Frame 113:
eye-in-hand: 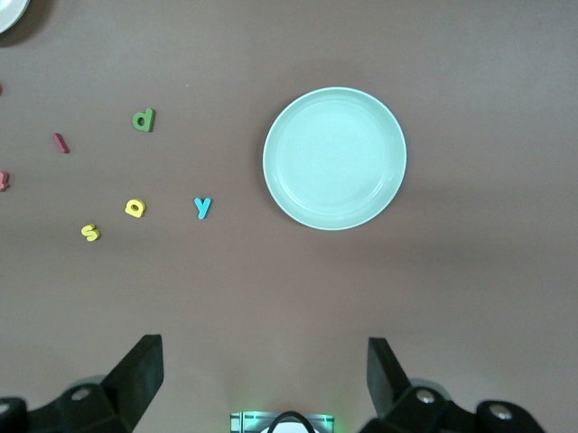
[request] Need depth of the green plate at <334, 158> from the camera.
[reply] 19.8 inches
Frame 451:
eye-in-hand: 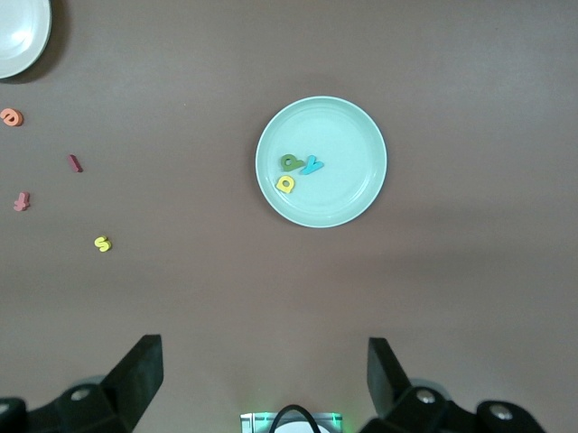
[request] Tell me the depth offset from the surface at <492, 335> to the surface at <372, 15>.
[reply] -5.1 inches
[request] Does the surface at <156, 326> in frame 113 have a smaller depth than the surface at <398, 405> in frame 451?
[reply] nope
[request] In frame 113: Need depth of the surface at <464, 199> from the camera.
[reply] 20.8 inches
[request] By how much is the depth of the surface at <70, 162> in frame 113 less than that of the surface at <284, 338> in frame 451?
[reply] 5.1 inches
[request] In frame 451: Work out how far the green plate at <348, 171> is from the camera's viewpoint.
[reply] 21.8 inches
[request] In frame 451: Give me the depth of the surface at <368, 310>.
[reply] 24.5 inches
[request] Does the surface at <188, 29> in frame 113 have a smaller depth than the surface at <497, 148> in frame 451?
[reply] yep
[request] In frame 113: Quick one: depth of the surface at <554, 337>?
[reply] 24.0 inches
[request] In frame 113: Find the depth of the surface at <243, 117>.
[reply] 19.3 inches
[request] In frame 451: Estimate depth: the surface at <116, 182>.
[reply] 22.2 inches
